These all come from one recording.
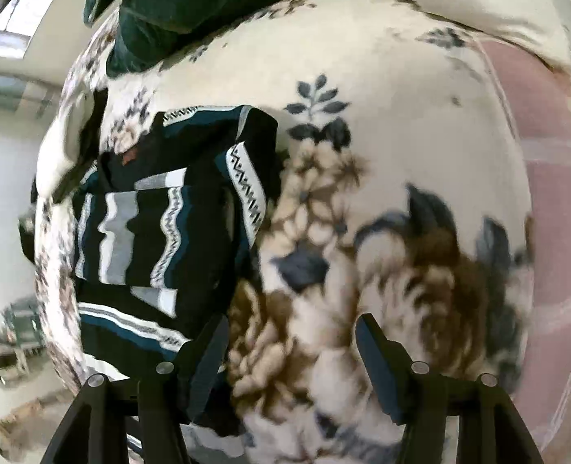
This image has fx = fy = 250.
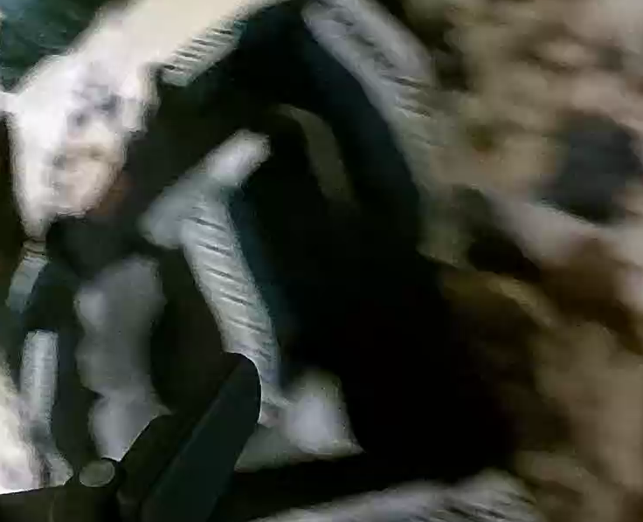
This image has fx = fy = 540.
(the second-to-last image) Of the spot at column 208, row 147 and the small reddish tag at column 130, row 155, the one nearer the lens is the spot at column 208, row 147.
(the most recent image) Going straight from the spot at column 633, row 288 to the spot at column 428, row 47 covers six inches.
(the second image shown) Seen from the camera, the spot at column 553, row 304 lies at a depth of eight inches.
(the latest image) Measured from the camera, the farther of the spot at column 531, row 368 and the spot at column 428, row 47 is the spot at column 428, row 47.
